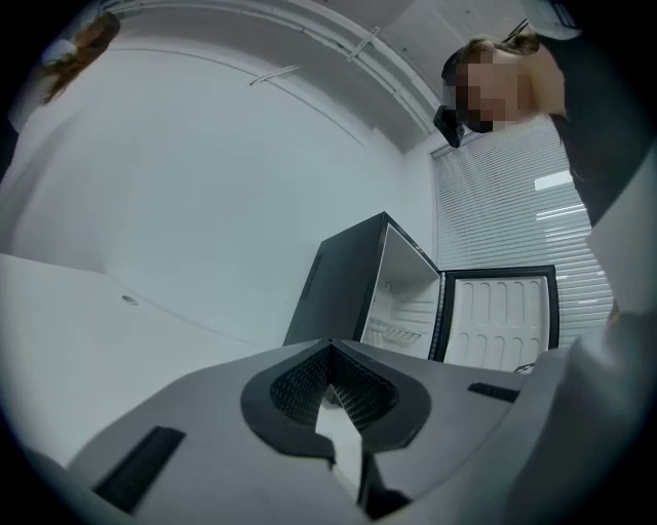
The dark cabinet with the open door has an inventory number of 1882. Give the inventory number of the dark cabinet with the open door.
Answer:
The dark cabinet's inventory number is 1882.
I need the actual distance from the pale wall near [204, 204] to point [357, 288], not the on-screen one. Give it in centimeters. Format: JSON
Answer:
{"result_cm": 59.5}
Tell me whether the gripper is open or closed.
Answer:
It looks open.
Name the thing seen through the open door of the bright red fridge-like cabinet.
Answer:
The cabinet is dark grey or black, not red; a white interior shows.
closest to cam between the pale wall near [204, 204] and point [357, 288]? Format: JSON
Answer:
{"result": "point [357, 288]"}
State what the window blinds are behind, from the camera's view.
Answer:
The open cabinet door
